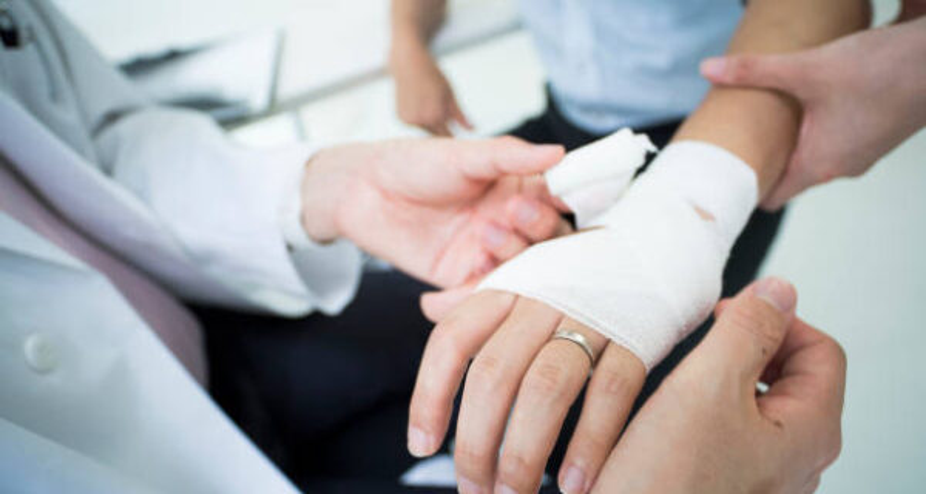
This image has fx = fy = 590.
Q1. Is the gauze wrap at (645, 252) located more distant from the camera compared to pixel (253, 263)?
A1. No

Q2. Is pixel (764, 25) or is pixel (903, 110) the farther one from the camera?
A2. Pixel (764, 25)

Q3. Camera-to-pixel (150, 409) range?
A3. 38.3 cm

